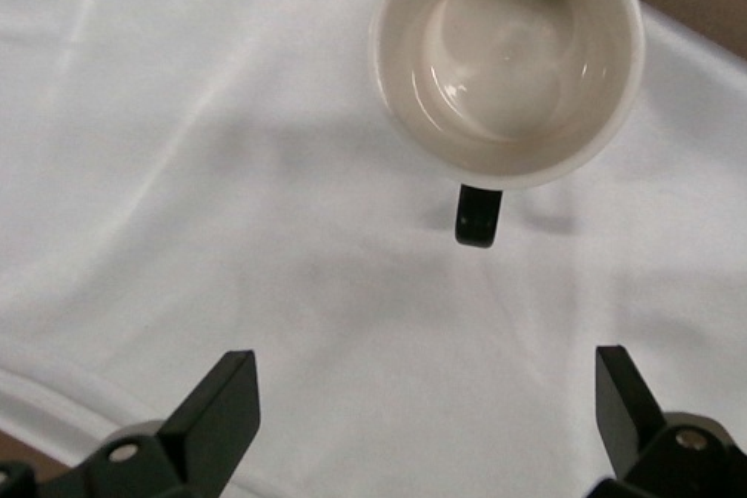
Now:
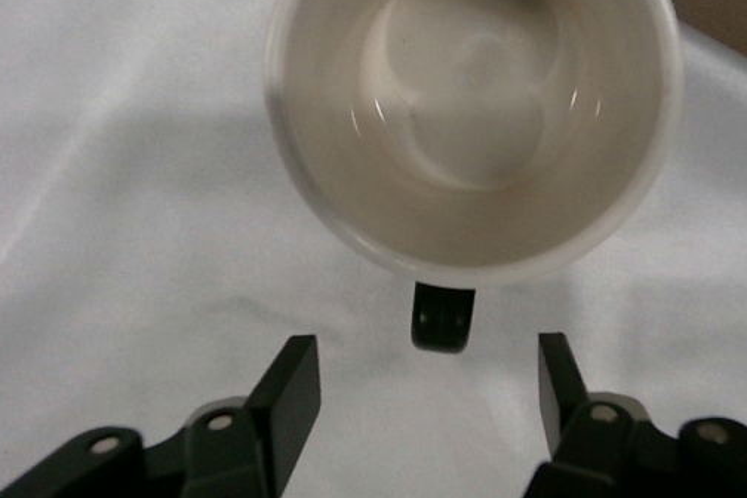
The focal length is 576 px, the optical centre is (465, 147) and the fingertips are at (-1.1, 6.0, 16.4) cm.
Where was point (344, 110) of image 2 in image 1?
[410, 77]
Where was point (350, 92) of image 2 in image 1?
[414, 64]
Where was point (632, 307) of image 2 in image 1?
[624, 239]
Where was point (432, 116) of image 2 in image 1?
[475, 84]
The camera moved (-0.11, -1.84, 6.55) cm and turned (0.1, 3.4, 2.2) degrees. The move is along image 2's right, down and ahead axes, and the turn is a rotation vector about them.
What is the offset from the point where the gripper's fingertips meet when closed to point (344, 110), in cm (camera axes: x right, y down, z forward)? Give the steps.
Same point in image 1: (410, 77)
Lens distortion: small
With the camera's turn undone = (410, 77) rotated by (-0.1, -3.4, -2.2) degrees = (373, 80)
Parallax in y = 80 - 110 = -30 px
Pixels from centre = 80 - 147 = -67 px
Depth = (focal length * move down - pixels from centre * move ahead) / parallax = (576 * (-1.84) - (-67) * 6.55) / (-30) = (-1059.84 - (-438.85)) / (-30) = -620.99 / (-30) = 20.7 cm
Right of the camera = (x - centre x) * depth / focal length = (344 - 465) * 20.7 / 576 = -4.3 cm
Down from the camera = (y - centre y) * depth / focal length = (110 - 147) * 20.7 / 576 = -1.3 cm
From the fingertips = (right, down, depth) - fingertips = (-4.3, -1.3, 20.7) - (-1.1, 6.0, 16.4) = (-3.2, -7.3, 4.3) cm
Between the fingers? no
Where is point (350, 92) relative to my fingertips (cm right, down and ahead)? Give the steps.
Same point in image 1: (414, 64)
Lens distortion: small
With the camera's turn undone = (414, 64) rotated by (-0.1, -3.4, -2.2) degrees = (376, 67)
Parallax in x = 376 - 350 = 26 px
Pixels from centre = 376 - 465 = -89 px
Depth = (focal length * move right - pixels from centre * move ahead) / parallax = (576 * (-0.11) - (-89) * 6.55) / 26 = (-63.36 - (-582.95)) / 26 = 519.59 / 26 = 20.0 cm
Right of the camera = (x - centre x) * depth / focal length = (350 - 465) * 20.0 / 576 = -4.0 cm
Down from the camera = (y - centre y) * depth / focal length = (92 - 147) * 20.0 / 576 = -1.9 cm
From the fingertips = (right, down, depth) - fingertips = (-4.0, -1.9, 20.0) - (-1.1, 6.0, 16.4) = (-2.9, -7.9, 3.6) cm
Between the fingers? no
